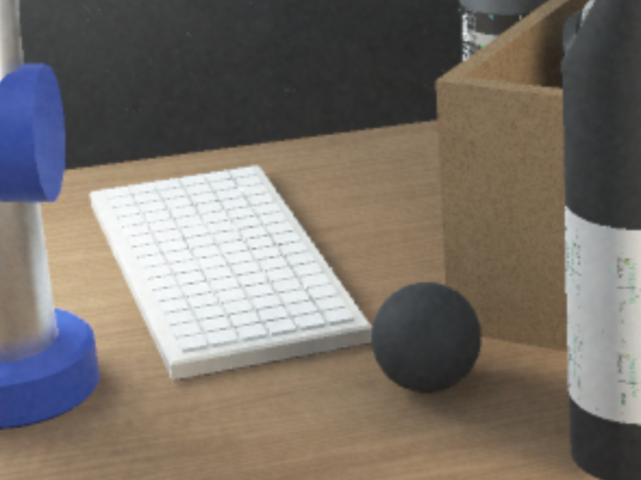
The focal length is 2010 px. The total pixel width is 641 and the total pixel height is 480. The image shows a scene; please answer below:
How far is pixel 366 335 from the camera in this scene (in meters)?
1.278

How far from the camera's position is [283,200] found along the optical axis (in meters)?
1.477

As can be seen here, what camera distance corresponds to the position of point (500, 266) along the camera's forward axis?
1253mm

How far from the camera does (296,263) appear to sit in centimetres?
136.4
